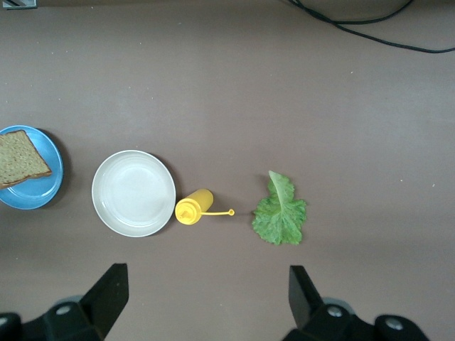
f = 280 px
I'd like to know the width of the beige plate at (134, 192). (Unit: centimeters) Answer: 19.7 cm
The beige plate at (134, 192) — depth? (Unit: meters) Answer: 0.637 m
